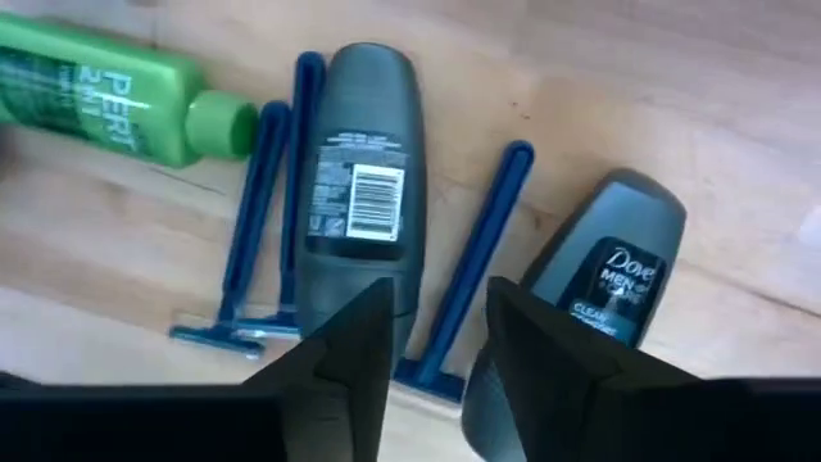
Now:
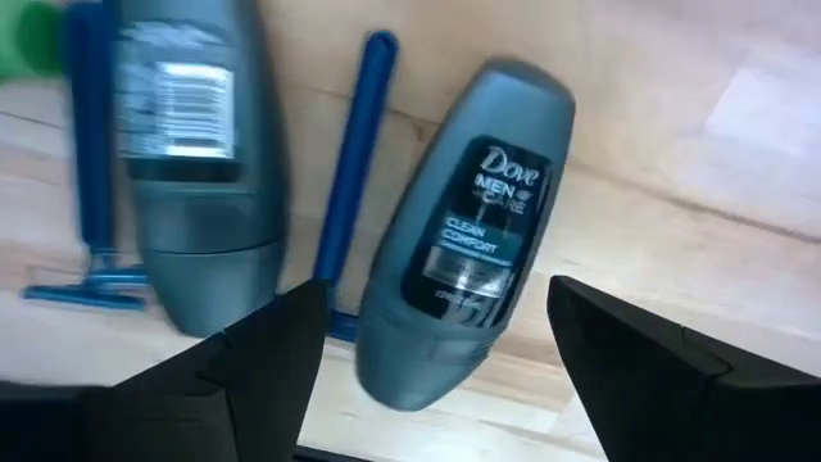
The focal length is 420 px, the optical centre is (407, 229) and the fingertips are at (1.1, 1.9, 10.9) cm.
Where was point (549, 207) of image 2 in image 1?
[659, 298]
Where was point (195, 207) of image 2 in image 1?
[358, 279]
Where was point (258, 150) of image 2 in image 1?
[414, 235]
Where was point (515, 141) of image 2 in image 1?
[636, 243]
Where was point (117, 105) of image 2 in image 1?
[312, 194]
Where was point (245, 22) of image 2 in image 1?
[416, 133]
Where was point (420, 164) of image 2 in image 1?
[547, 253]
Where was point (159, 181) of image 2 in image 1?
[333, 256]
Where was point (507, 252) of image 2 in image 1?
[623, 335]
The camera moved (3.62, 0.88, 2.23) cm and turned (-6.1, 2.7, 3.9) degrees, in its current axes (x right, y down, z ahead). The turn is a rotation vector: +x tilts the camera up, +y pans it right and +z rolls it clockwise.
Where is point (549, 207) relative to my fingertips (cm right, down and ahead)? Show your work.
In image 1: (659, 298)
Lens distortion: small
Without the rotation = (659, 298) rotated by (6.1, -2.7, -3.9) degrees = (633, 236)
Parallax in x = 633 - 549 = 84 px
Pixels from centre = 633 - 407 = 226 px
Depth = (focal length * move right - pixels from centre * move ahead) / parallax = (420 * 3.62 - 226 * 2.23) / 84 = (1520.4 - 503.98) / 84 = 1016.42 / 84 = 12.1 cm
Right of the camera = (x - centre x) * depth / focal length = (549 - 407) * 12.1 / 420 = 4.1 cm
Down from the camera = (y - centre y) * depth / focal length = (207 - 229) * 12.1 / 420 = -0.6 cm
From the fingertips = (right, down, depth) - fingertips = (4.1, -0.6, 12.1) - (1.1, 1.9, 10.9) = (3.0, -2.5, 1.2) cm
Between the fingers? no
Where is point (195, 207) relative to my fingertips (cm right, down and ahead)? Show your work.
In image 1: (358, 279)
Lens distortion: small
Without the rotation = (358, 279) rotated by (6.1, -2.7, -3.9) degrees = (340, 238)
Parallax in x = 340 - 195 = 145 px
Pixels from centre = 340 - 407 = -67 px
Depth = (focal length * move right - pixels from centre * move ahead) / parallax = (420 * 3.62 - (-67) * 2.23) / 145 = (1520.4 - (-149.41)) / 145 = 1669.81 / 145 = 11.5 cm
Right of the camera = (x - centre x) * depth / focal length = (195 - 407) * 11.5 / 420 = -5.8 cm
Down from the camera = (y - centre y) * depth / focal length = (207 - 229) * 11.5 / 420 = -0.6 cm
From the fingertips = (right, down, depth) - fingertips = (-5.8, -0.6, 11.5) - (1.1, 1.9, 10.9) = (-6.9, -2.5, 0.6) cm
Between the fingers? no
